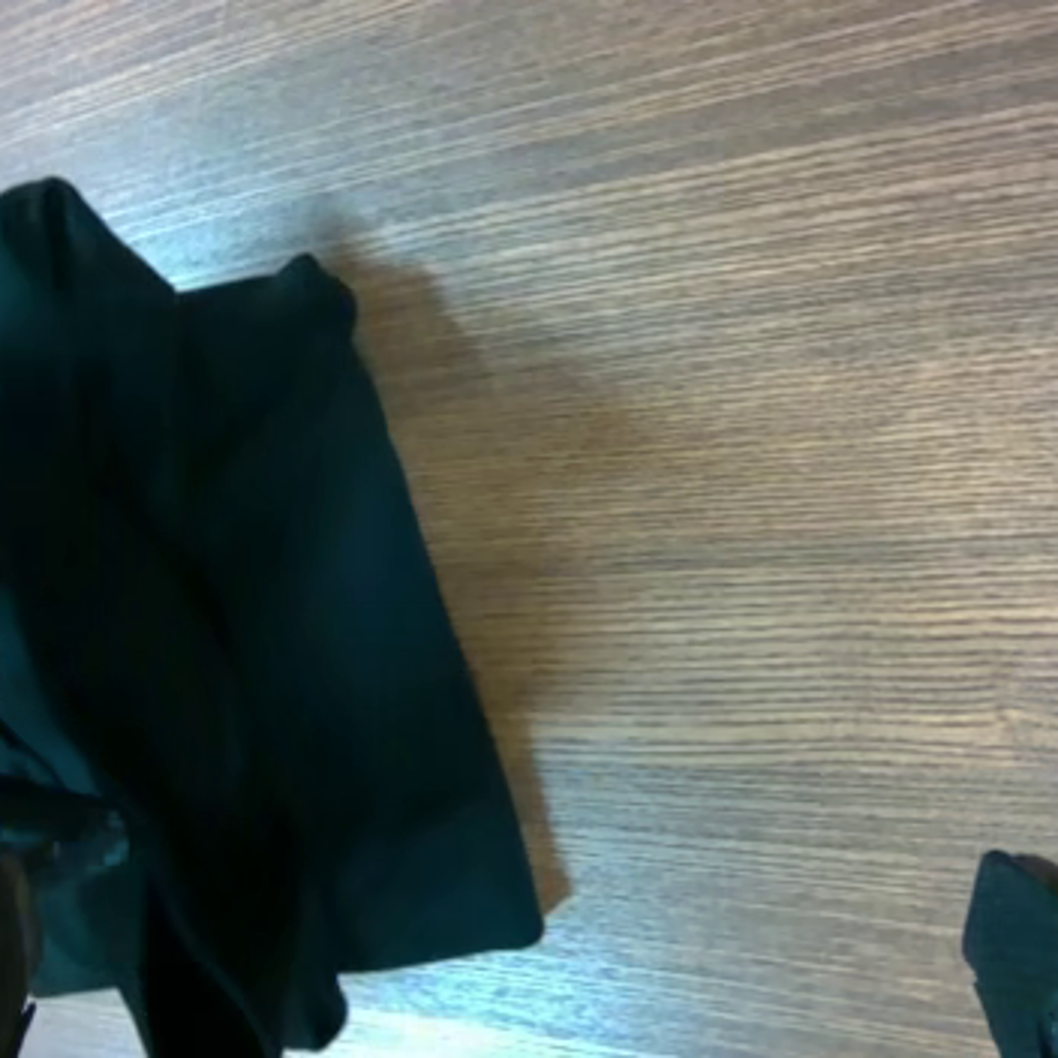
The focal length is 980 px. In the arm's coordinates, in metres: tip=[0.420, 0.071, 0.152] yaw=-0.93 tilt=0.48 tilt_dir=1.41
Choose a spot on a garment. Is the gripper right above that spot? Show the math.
Garment: pixel (275, 719)
Going straight down, the gripper lands at: (745, 624)
Offset right in the image ≈ -0.129 m
Offset up in the image ≈ -0.034 m
Image right, in the arm's axes = (cos(yaw), sin(yaw)) = (cos(-0.93), sin(-0.93)) = (0.598, -0.802)
Image up, in the arm's axes = (-sin(yaw), cos(yaw)) = (0.802, 0.598)
Move = offset right × image right + offset up × image up = -0.129 × (0.598, -0.802) + (-0.034) × (0.802, 0.598) = (-0.104, 0.083) m
Target = tip + move = (0.420, 0.071) + (-0.104, 0.083) = (0.316, 0.154) m
Distance to move = √((-0.104)² + 0.083²) = 0.133 m
Lined up (within 0.02 m)? 0.133 ≥ 0.02, so no
